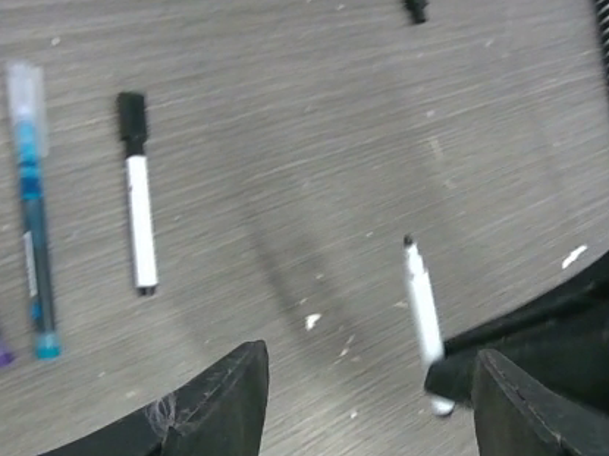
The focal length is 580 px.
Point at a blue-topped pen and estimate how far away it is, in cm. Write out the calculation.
Location: (25, 78)
Endpoints: (23, 64), (46, 358)
Size in pixels = √((46 - 23)² + (358 - 64)²) = 295 px
True size ≈ 14.0 cm
Distance from the camera = focal length · true size / size in pixels = 580 · 14.0 / 295 = 27.5 cm
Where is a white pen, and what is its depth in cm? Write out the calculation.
Location: (132, 123)
Endpoints: (130, 92), (148, 293)
Size in pixels = √((148 - 130)² + (293 - 92)²) = 202 px
True size ≈ 10.3 cm
Distance from the camera = focal length · true size / size in pixels = 580 · 10.3 / 202 = 29.6 cm
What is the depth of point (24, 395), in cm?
26.5
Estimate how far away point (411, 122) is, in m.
0.391
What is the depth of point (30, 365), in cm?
26.7
